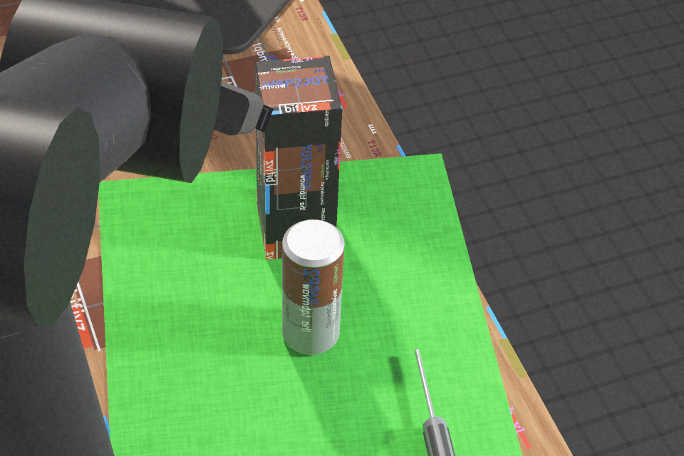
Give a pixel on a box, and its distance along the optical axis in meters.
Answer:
[297, 147], 1.250 meters

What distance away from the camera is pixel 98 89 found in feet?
2.295

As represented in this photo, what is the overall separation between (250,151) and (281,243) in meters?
0.151

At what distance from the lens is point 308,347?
1276 millimetres

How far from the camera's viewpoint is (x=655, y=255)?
252.2 centimetres

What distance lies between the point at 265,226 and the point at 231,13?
35.3 cm

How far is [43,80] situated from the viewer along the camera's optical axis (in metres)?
0.667

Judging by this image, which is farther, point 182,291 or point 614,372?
point 614,372

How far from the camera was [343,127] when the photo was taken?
148.5 cm

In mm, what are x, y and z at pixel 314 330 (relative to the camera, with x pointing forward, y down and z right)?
(1257, 92, -24)

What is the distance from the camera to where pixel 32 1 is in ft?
2.563

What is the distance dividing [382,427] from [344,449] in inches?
1.62

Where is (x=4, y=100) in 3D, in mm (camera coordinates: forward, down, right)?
(590, -53, -141)

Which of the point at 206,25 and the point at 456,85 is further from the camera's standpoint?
the point at 456,85

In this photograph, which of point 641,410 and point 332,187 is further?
point 641,410

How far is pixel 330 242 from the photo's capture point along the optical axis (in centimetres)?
120.2

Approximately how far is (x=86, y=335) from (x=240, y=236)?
0.183 metres

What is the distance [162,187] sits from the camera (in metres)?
1.419
